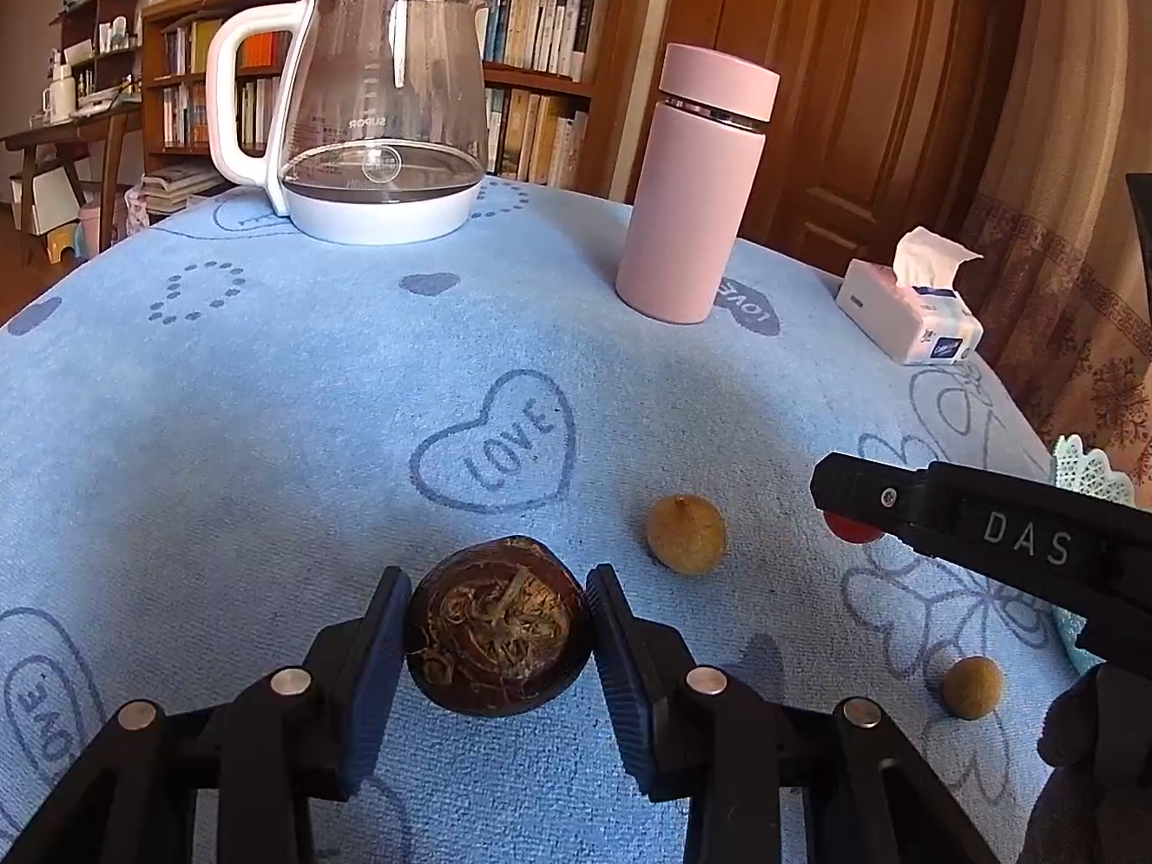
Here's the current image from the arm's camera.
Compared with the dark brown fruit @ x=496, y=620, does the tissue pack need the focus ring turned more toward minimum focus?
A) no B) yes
A
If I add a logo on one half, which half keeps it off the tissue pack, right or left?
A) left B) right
A
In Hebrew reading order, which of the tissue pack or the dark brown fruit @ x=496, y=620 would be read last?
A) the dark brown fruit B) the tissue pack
A
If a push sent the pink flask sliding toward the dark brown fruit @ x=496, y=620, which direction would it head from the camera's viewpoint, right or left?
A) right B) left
B
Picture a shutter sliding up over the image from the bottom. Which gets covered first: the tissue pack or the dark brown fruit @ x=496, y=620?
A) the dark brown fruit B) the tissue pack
A
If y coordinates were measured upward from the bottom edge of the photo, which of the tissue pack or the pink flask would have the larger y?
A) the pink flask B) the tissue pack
A
